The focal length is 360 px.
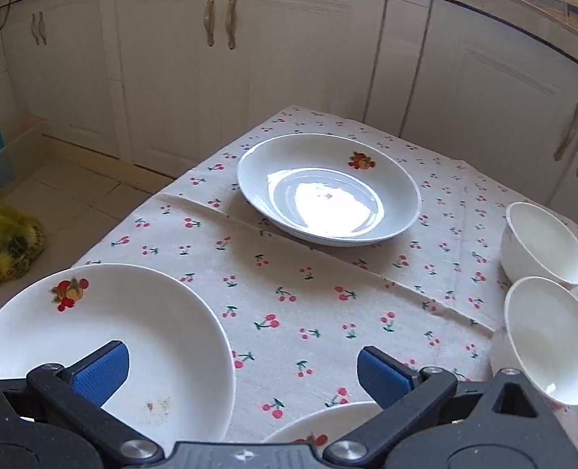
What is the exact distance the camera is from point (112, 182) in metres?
1.24

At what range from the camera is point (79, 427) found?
0.05 metres

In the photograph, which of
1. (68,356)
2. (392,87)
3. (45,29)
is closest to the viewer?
(68,356)

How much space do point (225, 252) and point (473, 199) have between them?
315 millimetres

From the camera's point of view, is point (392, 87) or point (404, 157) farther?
point (392, 87)

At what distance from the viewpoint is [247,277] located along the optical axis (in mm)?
275

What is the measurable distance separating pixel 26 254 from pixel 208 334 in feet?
3.21

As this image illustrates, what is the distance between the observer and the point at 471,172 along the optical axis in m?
0.45

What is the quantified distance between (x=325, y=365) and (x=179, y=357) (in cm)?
9.6

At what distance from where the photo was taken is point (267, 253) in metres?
0.30

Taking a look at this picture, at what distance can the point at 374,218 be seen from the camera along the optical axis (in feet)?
1.13

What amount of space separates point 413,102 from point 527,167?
0.28 metres

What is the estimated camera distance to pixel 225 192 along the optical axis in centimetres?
35.4

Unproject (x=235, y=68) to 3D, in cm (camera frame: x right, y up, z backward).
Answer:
(-12.0, 40.5, -79.2)

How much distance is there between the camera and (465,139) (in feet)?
2.17

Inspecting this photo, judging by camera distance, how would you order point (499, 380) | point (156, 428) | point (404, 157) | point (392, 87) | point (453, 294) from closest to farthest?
point (499, 380), point (156, 428), point (453, 294), point (404, 157), point (392, 87)

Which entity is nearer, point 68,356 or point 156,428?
point 156,428

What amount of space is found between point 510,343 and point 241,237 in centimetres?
22.8

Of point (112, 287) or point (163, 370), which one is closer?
point (163, 370)

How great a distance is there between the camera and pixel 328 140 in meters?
0.40

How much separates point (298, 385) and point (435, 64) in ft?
2.13

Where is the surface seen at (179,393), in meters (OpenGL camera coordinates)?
(-0.063, -0.094, -0.188)

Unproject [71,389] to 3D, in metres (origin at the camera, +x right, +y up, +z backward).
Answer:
(-0.051, -0.036, -0.067)
